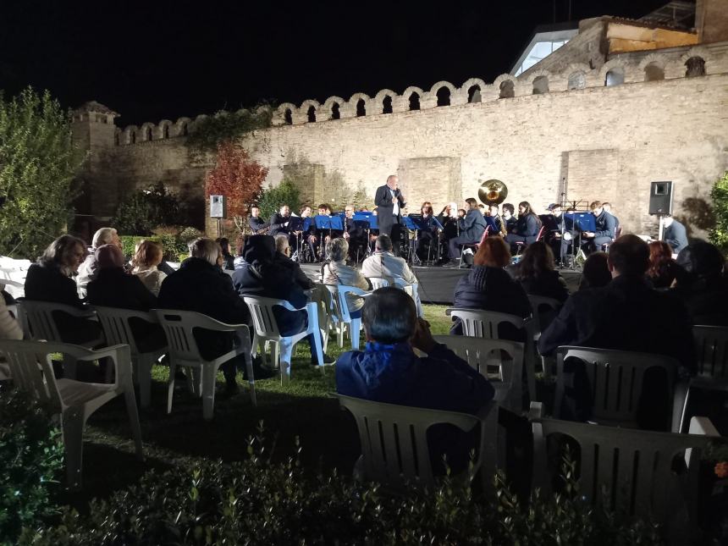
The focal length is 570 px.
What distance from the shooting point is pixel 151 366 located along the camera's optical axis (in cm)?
364

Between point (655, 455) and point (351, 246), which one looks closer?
point (655, 455)

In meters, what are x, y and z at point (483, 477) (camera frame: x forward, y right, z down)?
(2.04, 0.43, 0.74)

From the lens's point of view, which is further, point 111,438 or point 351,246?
point 351,246

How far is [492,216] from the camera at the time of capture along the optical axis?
411 inches

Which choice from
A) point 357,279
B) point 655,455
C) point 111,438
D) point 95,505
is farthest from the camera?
point 357,279

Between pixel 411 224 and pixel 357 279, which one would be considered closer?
pixel 357 279

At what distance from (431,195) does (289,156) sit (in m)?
5.24

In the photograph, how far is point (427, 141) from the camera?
51.9ft

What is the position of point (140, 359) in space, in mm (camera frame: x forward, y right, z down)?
(3617, -1423, 551)

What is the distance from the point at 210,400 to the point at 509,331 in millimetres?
1917

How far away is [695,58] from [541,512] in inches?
638

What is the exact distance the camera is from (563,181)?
13812mm

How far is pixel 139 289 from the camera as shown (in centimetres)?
379

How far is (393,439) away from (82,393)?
1704mm

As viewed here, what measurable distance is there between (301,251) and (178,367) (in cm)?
769

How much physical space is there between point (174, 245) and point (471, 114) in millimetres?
8525

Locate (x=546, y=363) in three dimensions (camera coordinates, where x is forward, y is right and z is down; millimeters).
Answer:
(4043, 1301, 646)

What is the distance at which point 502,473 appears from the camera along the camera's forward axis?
1.31 meters

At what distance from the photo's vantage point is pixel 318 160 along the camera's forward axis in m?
17.7

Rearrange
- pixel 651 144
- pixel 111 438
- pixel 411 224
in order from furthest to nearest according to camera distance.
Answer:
1. pixel 651 144
2. pixel 411 224
3. pixel 111 438

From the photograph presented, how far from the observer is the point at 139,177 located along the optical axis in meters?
23.0

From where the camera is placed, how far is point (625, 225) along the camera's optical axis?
43.3 feet
